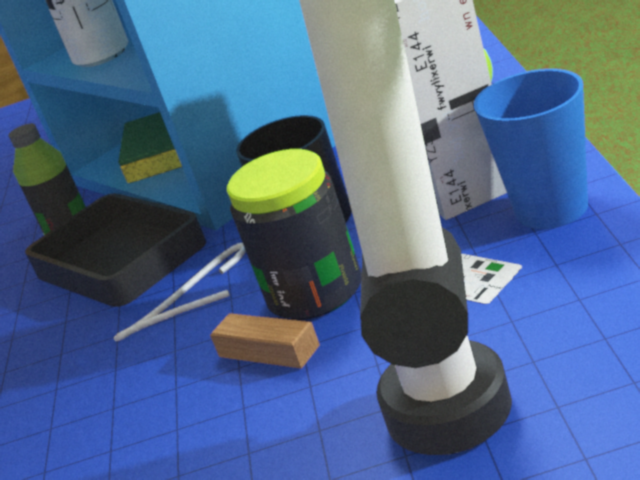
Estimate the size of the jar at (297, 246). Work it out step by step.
Physical size ~ 14.0 cm
Edges: (267, 155), (320, 315)
Size in pixels = sqrt((320 - 267)**2 + (315 - 155)**2) = 169 px
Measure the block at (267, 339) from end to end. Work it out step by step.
Physical size ~ 8.9 cm
Edges: (211, 333), (317, 346)
Size in pixels = sqrt((317 - 211)**2 + (346 - 333)**2) = 107 px
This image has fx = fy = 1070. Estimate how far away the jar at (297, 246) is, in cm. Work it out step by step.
Depth = focal length * physical size / size in pixels = 1070 * 14.0 / 169 = 88.6 cm
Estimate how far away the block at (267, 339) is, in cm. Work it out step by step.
Depth = focal length * physical size / size in pixels = 1070 * 8.9 / 107 = 89.0 cm
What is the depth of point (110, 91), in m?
1.084
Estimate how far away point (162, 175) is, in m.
1.199
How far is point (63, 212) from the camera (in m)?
1.140
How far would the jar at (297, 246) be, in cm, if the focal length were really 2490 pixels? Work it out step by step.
Depth = focal length * physical size / size in pixels = 2490 * 14.0 / 169 = 206.3 cm
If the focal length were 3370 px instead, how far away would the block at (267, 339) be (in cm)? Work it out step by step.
Depth = focal length * physical size / size in pixels = 3370 * 8.9 / 107 = 280.3 cm
